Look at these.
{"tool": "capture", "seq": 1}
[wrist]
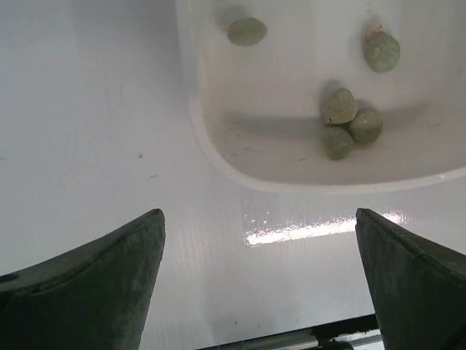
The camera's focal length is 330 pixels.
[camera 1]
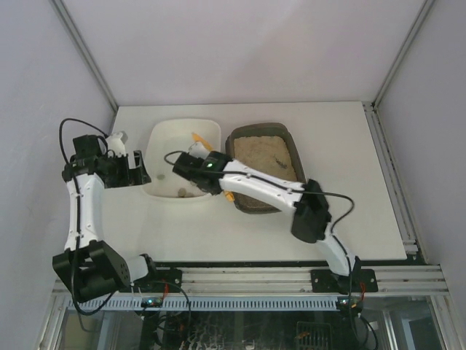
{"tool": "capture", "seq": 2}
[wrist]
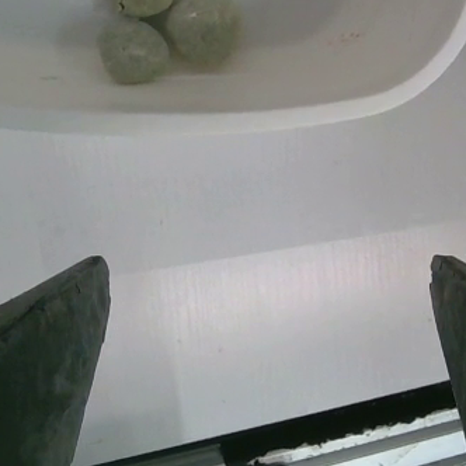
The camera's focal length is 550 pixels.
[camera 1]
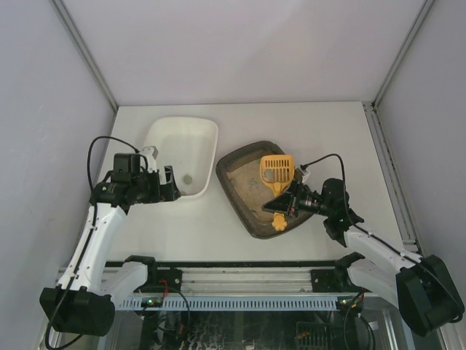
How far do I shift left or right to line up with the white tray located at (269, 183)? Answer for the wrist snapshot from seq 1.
Right 0.6 cm
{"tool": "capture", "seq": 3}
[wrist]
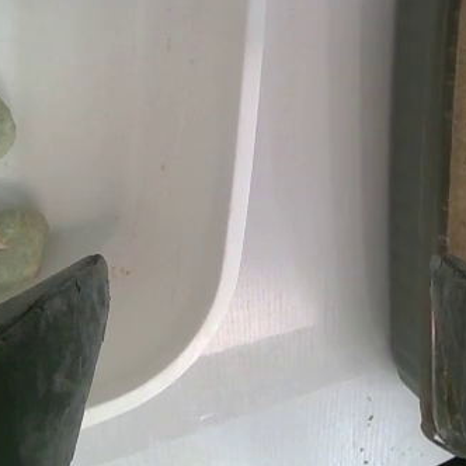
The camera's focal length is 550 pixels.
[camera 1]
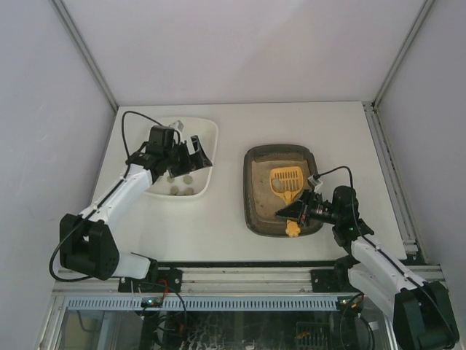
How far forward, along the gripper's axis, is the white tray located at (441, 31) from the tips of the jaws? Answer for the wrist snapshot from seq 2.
11.7 cm
